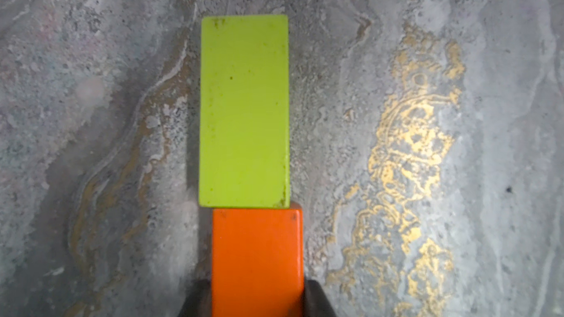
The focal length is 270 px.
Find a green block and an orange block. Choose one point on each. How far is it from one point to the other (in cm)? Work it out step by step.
Green block: pixel (245, 101), depth ≈ 8.5 cm
Orange block: pixel (256, 239), depth ≈ 8.2 cm
Difference in the image plane ≈ 3.9 cm
Depth difference = 8.5 − 8.2 = 0.3 cm
Total distance = √(difference in the image plane² + depth difference²) = √(3.9² + 0.3²) = 3.9 cm
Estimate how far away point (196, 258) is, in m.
0.097
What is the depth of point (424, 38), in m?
0.098
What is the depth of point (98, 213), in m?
0.100
